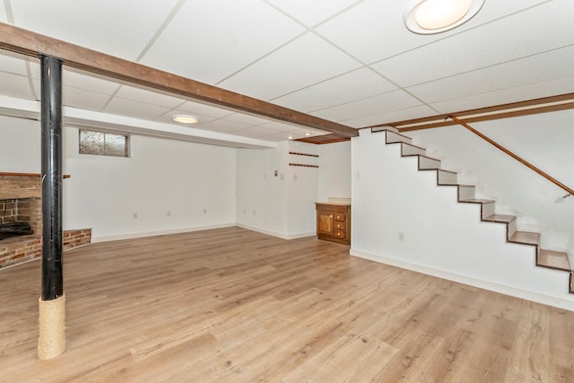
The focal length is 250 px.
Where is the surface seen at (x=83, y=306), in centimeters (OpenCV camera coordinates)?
(-210, 119, 261)

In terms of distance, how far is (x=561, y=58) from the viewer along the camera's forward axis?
6.50 feet

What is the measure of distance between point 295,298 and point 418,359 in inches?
52.6

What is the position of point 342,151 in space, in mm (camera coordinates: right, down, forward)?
(1367, -977, 6225)

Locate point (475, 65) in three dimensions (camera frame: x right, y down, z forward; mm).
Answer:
(1581, -1054, 2126)

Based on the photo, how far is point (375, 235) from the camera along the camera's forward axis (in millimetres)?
4350

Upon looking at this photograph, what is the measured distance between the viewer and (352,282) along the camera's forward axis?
3.34m

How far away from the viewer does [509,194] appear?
3647 millimetres

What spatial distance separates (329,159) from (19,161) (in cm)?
604

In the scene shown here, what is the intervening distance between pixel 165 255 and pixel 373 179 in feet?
12.8

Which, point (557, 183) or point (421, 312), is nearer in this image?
point (421, 312)

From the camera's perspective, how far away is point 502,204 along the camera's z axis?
3712 millimetres

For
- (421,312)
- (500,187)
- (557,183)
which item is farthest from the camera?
(500,187)

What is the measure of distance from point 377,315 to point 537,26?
2.54 meters

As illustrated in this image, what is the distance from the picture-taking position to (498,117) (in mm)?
3691

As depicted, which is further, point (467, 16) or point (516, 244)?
point (516, 244)

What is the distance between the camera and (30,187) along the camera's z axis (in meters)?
4.32

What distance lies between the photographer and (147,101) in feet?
10.6

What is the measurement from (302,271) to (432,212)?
6.96ft

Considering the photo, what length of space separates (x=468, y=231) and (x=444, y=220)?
0.32 metres

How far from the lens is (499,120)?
12.3 ft

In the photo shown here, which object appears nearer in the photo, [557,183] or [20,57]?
[20,57]

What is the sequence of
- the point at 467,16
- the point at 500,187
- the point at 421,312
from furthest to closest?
1. the point at 500,187
2. the point at 421,312
3. the point at 467,16
